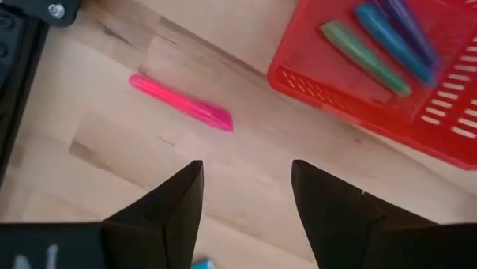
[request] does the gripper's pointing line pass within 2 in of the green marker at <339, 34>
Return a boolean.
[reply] False
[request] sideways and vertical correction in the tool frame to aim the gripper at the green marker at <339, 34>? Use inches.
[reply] The gripper should go 2.8 in to the right and 2.2 in up.
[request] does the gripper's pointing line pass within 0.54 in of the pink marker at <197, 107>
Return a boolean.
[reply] False
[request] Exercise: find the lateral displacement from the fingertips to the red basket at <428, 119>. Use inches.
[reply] About 5.8 in to the right.
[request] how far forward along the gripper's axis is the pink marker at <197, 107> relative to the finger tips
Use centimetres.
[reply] About 10.2 cm, forward only.
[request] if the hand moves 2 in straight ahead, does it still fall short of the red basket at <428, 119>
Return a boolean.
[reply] True
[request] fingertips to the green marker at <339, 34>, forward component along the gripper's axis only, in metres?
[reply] 0.103 m more.
